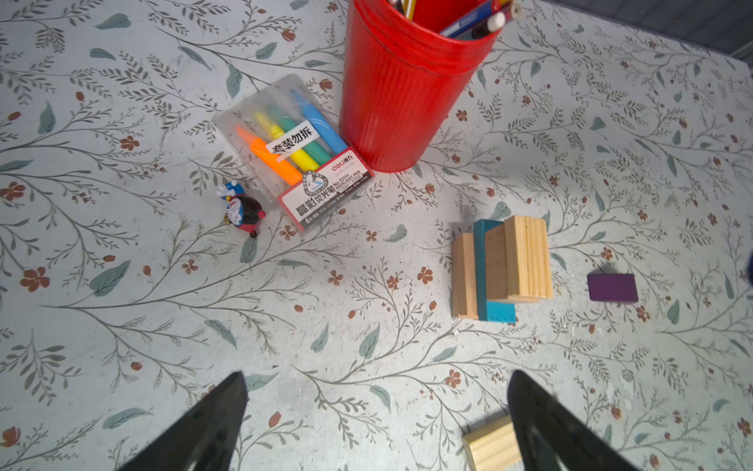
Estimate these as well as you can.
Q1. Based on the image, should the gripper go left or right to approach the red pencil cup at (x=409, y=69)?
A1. right

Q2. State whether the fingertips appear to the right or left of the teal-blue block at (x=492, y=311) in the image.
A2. left

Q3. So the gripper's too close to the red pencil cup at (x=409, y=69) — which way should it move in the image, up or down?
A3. down

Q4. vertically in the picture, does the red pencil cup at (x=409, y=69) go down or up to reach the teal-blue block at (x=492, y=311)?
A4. down

